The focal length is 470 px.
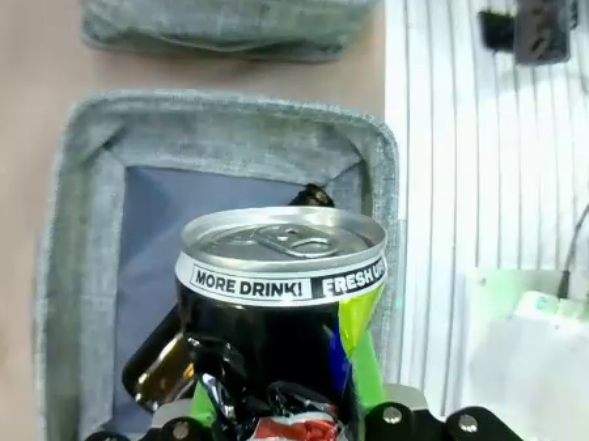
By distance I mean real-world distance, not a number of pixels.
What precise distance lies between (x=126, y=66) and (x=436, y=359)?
44.6 centimetres

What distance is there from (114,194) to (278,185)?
0.412ft

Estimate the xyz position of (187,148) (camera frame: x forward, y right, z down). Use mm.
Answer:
(350, -80, -55)

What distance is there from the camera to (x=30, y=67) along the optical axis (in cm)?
35.0

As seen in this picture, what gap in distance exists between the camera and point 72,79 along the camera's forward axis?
354 millimetres

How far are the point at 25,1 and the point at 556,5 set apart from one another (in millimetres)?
553

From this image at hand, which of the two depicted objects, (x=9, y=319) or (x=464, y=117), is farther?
(x=464, y=117)

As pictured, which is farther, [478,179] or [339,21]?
[478,179]

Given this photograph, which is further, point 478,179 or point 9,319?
point 478,179

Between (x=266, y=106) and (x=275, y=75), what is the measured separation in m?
0.08

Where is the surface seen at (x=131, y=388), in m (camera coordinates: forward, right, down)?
(0.304, -0.114, 0.117)

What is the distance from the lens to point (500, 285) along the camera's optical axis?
0.52 meters

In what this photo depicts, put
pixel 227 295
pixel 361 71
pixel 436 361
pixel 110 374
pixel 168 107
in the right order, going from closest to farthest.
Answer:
pixel 227 295
pixel 168 107
pixel 110 374
pixel 361 71
pixel 436 361

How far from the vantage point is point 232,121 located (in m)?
0.35

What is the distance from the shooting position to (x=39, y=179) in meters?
0.35

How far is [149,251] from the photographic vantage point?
1.139ft

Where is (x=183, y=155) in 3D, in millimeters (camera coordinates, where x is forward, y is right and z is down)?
(350, -83, -50)

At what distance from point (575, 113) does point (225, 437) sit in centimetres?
62.9

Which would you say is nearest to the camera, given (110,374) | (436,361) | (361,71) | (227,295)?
(227,295)

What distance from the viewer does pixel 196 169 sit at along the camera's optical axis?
0.35 metres

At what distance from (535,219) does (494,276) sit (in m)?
0.09

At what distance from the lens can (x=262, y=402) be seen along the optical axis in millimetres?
108

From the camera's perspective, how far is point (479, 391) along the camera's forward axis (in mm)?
499
